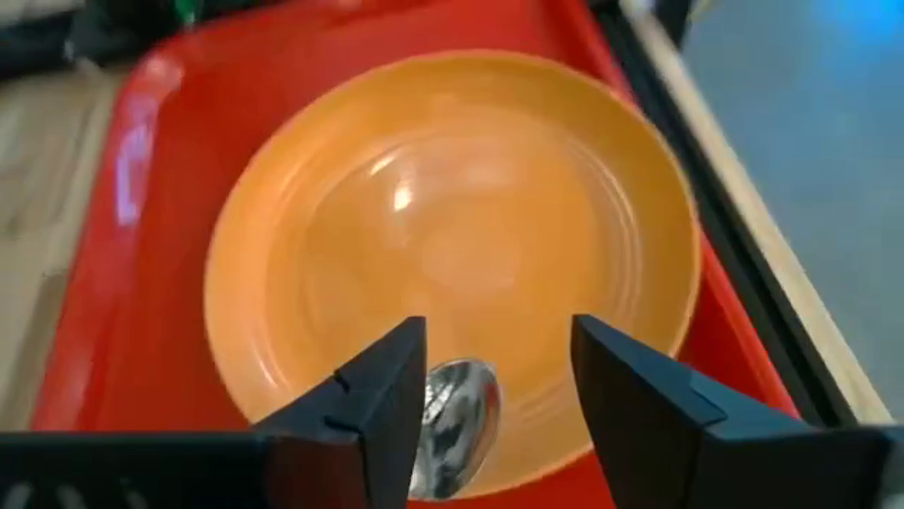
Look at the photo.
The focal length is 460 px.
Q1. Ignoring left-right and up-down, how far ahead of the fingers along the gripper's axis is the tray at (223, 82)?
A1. 0.289 m

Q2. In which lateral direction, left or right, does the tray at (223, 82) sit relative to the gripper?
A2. left

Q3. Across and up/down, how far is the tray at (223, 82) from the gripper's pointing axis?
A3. left 0.197 m; up 0.058 m

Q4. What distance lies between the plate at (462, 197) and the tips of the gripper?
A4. 0.174 m

